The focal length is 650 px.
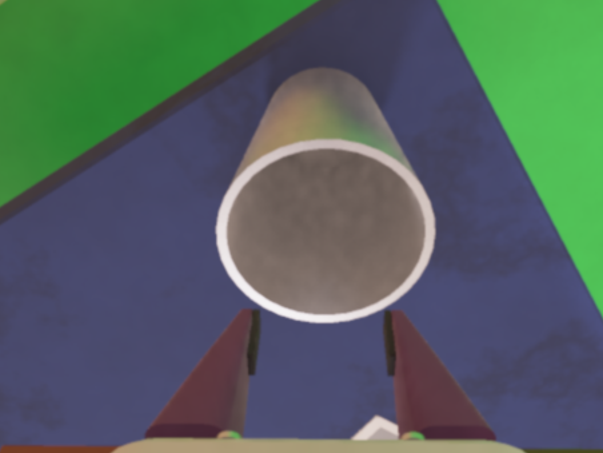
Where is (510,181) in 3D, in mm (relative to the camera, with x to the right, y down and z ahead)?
(102, -22, 316)

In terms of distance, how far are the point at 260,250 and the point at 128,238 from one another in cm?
11.6

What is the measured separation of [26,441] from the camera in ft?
1.38

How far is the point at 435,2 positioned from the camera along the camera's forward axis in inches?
10.69

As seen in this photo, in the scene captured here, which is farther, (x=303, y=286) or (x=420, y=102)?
(x=420, y=102)

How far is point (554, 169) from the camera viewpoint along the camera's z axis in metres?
1.18

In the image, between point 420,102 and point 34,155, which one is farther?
point 34,155

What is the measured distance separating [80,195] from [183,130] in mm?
64

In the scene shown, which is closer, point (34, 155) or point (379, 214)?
point (379, 214)

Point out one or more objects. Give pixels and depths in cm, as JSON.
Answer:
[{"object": "cup", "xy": [324, 205], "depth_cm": 28.7}]

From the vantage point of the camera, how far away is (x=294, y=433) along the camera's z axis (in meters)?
0.41

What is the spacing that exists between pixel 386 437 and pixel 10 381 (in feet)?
0.75

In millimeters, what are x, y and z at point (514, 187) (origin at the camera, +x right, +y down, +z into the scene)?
(105, -19, 318)

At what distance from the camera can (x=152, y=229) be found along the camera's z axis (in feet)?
1.09

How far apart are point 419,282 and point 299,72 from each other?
5.22 inches

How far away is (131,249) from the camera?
0.34 metres

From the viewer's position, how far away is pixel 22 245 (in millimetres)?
340

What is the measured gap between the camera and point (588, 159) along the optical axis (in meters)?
1.17
